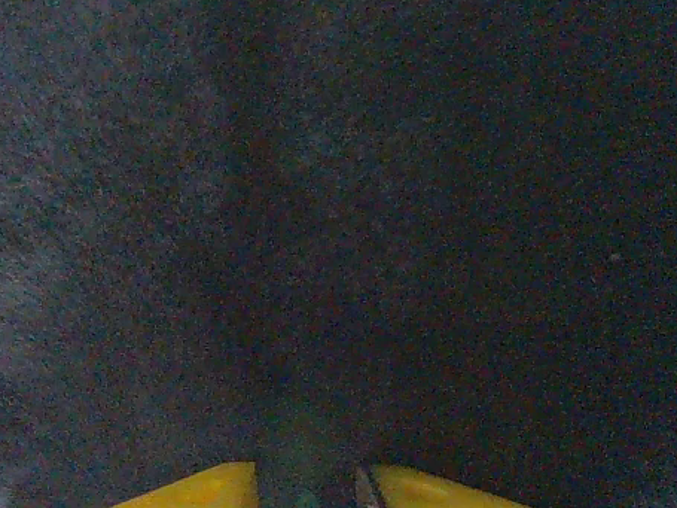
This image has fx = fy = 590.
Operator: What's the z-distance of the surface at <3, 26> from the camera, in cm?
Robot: 7.8 centimeters
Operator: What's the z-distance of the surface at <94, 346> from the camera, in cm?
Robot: 10.5 centimeters
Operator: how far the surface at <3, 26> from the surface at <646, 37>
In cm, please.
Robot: 7.8 centimeters
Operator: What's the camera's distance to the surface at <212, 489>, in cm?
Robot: 7.7 centimeters
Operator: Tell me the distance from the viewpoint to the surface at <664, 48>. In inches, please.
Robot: 2.0 inches
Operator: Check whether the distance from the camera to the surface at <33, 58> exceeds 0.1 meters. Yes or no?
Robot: No
